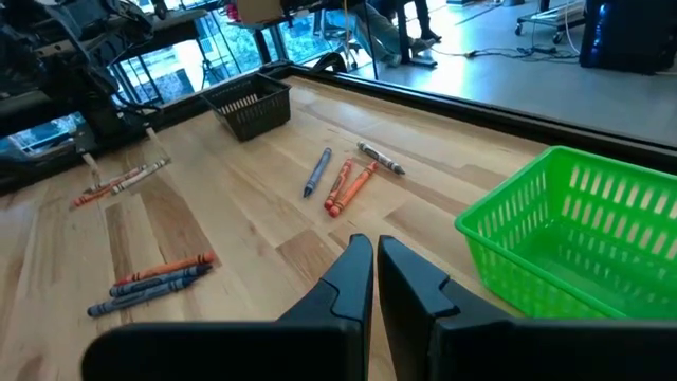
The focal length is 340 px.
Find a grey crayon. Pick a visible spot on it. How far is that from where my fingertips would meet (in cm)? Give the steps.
Where the fingertips would meet: pixel (378, 249), depth ~ 10.9 cm
Grey crayon: pixel (119, 303), depth ~ 29.0 cm
Ahead = object depth - fingertip depth = 29.0 - 10.9 = 18.1 cm
Right of the fingertips ~ -20.3 cm
Down from the fingertips ~ 7.7 cm
Total distance = sqrt(ahead**2 + right**2 + down**2) = sqrt(18.1**2 + (-20.3)**2 + 7.7**2) = 28.3 cm
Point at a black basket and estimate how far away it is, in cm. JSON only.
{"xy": [261, 109], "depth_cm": 50.0}
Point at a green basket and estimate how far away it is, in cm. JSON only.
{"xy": [569, 231], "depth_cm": 25.0}
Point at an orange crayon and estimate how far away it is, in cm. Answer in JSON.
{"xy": [340, 205], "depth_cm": 33.0}
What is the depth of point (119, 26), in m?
0.475
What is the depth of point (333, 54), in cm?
67.5
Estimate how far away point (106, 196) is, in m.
0.469
